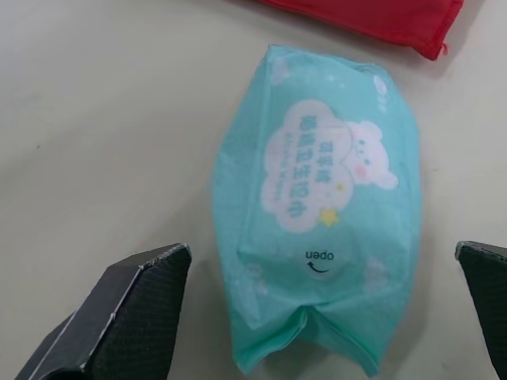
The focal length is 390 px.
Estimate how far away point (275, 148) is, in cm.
10.1
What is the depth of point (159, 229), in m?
0.112
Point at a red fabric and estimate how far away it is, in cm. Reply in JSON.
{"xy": [415, 20], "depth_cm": 15.2}
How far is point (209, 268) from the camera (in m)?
0.109
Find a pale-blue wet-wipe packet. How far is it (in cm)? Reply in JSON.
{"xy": [317, 199], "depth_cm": 9.2}
